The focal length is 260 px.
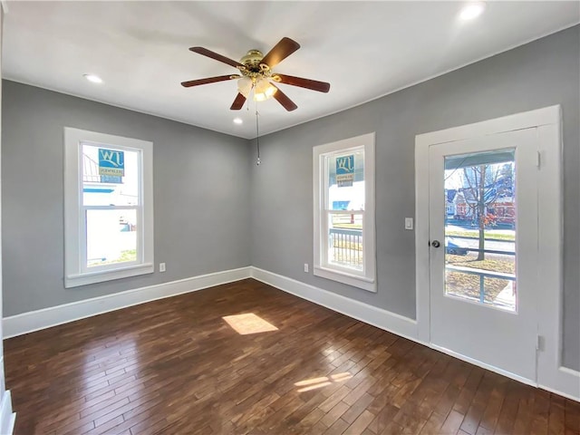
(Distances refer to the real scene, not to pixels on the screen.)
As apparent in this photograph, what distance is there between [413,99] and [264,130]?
2334 mm

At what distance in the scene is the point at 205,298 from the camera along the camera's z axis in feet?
12.3

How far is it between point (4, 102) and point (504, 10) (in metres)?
4.36

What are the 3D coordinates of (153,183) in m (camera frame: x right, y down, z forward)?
(-1.94, -0.48, 3.64)

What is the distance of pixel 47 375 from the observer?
2.06 metres

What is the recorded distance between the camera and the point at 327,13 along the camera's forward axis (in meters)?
1.70

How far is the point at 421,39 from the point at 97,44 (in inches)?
99.8

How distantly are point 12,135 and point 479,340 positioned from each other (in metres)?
4.91

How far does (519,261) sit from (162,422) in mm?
2816

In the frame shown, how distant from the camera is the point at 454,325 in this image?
7.73 ft

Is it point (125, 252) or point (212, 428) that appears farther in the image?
point (125, 252)

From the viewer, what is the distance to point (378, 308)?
9.65 feet

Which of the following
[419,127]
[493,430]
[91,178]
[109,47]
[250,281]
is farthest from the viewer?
[250,281]

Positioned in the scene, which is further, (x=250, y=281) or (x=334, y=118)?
(x=250, y=281)

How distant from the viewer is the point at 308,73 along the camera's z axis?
244cm

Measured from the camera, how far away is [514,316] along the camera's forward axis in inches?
81.0

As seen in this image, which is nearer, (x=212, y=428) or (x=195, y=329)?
(x=212, y=428)

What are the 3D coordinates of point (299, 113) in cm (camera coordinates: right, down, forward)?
(13, -141, 348)

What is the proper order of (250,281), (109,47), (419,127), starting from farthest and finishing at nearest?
1. (250,281)
2. (419,127)
3. (109,47)

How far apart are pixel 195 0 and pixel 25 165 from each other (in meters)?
2.61

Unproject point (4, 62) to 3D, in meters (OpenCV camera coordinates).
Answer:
(-2.57, -1.39, 2.31)

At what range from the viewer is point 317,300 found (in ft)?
11.9

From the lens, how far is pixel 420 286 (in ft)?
8.46
